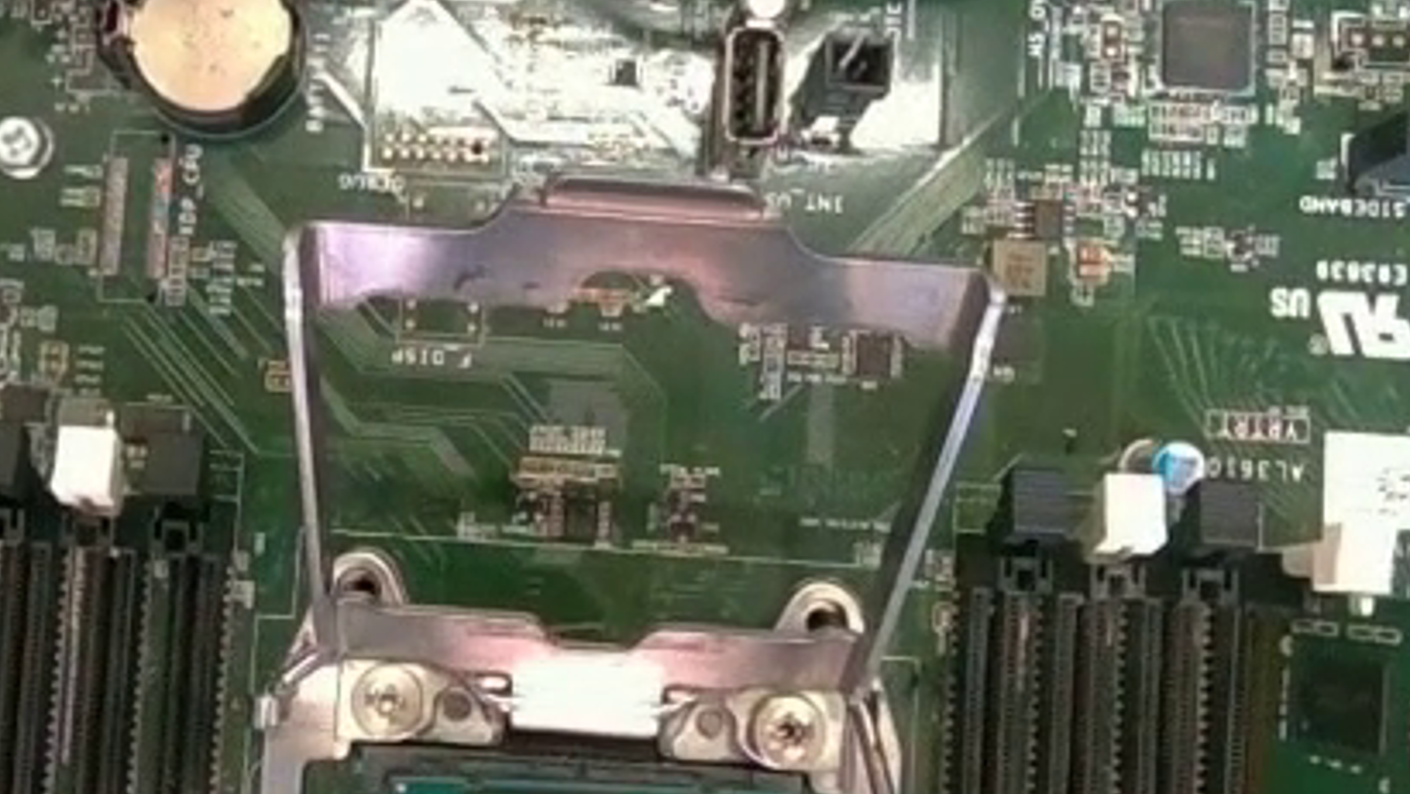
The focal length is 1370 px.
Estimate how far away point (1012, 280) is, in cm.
16.4
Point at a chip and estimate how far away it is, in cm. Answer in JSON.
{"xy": [1205, 29], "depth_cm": 16.8}
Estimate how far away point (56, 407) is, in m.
0.168
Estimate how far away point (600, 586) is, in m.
0.165
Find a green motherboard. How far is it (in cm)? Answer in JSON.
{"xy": [1105, 122], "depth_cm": 16.8}
